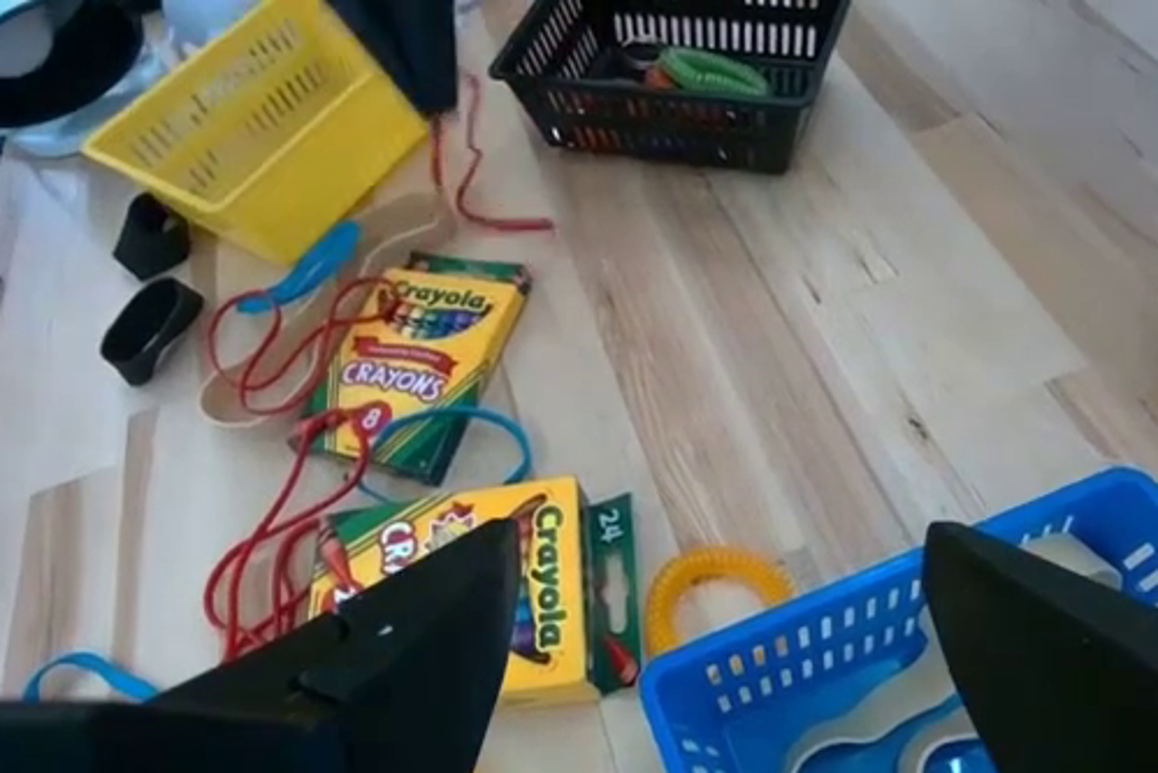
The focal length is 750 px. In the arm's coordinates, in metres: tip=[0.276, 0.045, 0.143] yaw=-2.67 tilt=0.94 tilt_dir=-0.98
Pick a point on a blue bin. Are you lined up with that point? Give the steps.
Blue bin: pixel (773, 674)
Spot straight below the gripper: (763, 744)
Gap right in the picture ≈ 0.005 m
Gap up in the picture ≈ 0.017 m
Picture right, in the arm's axes = (cos(yaw), sin(yaw)) = (cos(-2.67), sin(-2.67)) = (-0.891, -0.454)
Picture up, in the arm's axes = (-sin(yaw), cos(yaw)) = (0.454, -0.891)
Move = gap right · picture right + gap up · picture up = 0.005 · (-0.891, -0.454) + 0.017 · (0.454, -0.891) = (0.003, -0.017) m
New position = tip + move = (0.276, 0.045) + (0.003, -0.017) = (0.279, 0.028) m
Length of the move = √(0.003² + (-0.017)²) = 0.017 m
Lined up (within 0.02 m)? 0.017 < 0.02, so yes
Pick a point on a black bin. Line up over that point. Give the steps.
Black bin: pixel (597, 114)
Spot straight below the gripper: (763, 744)
Gap right in the picture ≈ -0.061 m
Gap up in the picture ≈ 0.289 m
Picture right, in the arm's axes = (cos(yaw), sin(yaw)) = (cos(-2.67), sin(-2.67)) = (-0.891, -0.454)
Picture up, in the arm's axes = (-sin(yaw), cos(yaw)) = (0.454, -0.891)
Move = gap right · picture right + gap up · picture up = -0.061 · (-0.891, -0.454) + 0.289 · (0.454, -0.891) = (0.186, -0.230) m
New position = tip + move = (0.276, 0.045) + (0.186, -0.230) = (0.462, -0.185) m
Length of the move = √(0.186² + (-0.230)²) = 0.296 m
Lined up before the move (within 0.02 m)? 0.296 ≥ 0.02, so no
